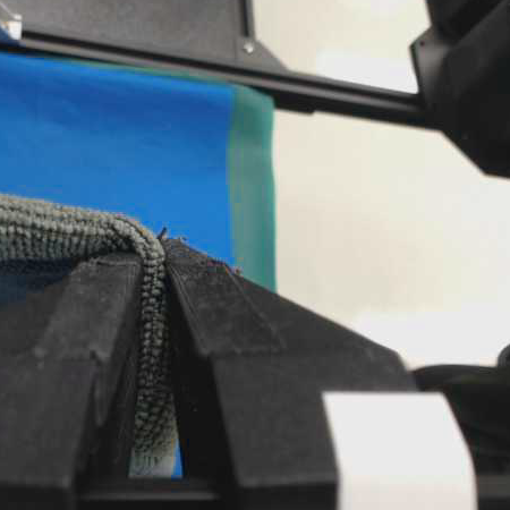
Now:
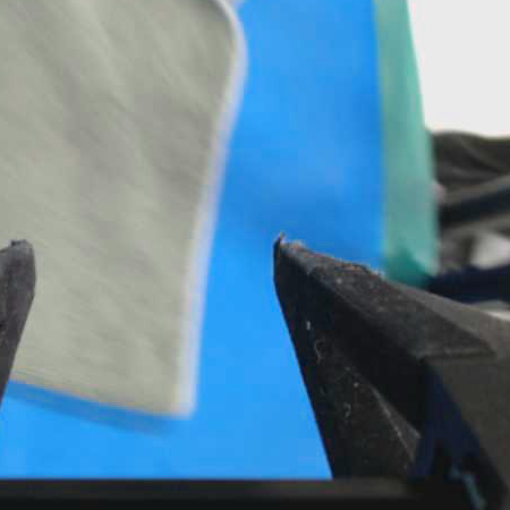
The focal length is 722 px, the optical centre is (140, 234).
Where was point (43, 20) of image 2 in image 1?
out of view
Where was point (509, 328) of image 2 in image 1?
on the gripper
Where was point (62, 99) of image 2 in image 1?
out of view
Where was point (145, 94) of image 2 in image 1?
out of view
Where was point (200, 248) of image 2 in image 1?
out of view
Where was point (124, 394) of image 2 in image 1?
out of view
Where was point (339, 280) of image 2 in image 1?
on the gripper
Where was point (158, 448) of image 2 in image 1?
out of view
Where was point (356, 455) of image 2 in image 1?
on the gripper
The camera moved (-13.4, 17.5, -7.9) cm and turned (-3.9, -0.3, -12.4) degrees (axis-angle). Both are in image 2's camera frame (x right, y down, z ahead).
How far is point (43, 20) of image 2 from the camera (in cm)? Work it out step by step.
In image 1: out of view, so can't triangulate
Depth by eye ≈ 32.9 cm
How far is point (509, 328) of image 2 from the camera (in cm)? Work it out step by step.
In image 1: it moves with the camera, so can't triangulate
Depth by eye ≈ 9.5 cm
